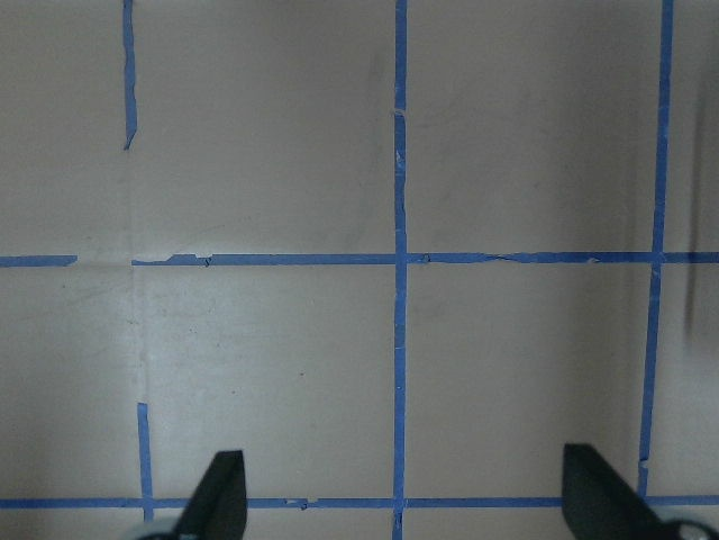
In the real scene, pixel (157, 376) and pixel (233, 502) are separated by 16 in, point to point.
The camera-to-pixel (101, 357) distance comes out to 20 in.
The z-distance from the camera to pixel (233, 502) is 5 in.
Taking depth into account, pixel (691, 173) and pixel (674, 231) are 2 in apart.
